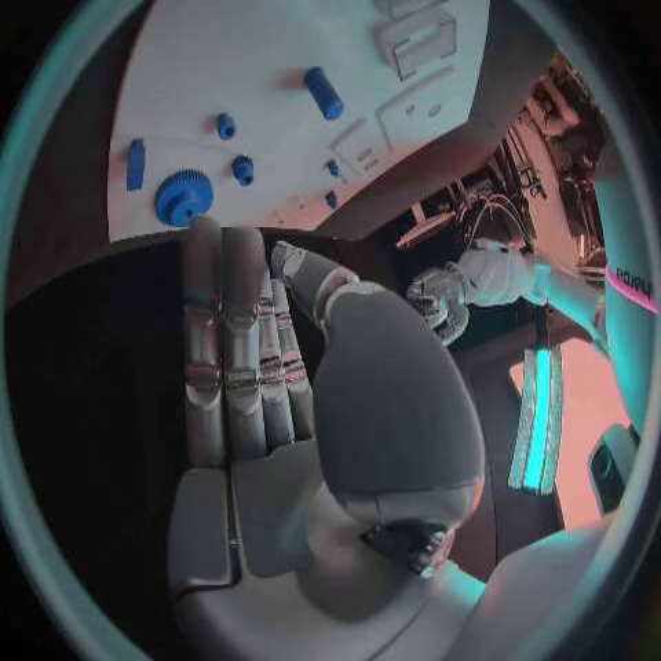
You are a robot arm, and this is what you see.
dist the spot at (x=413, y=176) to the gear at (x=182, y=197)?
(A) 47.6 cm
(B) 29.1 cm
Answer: (A)
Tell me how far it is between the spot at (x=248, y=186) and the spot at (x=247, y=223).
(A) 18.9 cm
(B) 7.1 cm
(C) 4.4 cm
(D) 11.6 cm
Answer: (B)
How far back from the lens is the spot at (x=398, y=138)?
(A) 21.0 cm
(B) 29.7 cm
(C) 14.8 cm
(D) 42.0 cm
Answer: (A)
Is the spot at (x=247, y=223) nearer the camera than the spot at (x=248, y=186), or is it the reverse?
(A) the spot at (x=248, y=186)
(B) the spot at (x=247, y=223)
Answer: (A)
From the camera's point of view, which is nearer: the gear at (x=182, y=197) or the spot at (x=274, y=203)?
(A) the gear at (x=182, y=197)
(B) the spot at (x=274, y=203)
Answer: (A)
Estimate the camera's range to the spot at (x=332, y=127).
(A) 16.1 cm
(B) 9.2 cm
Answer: (A)
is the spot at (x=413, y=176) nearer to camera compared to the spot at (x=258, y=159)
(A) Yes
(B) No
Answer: (B)
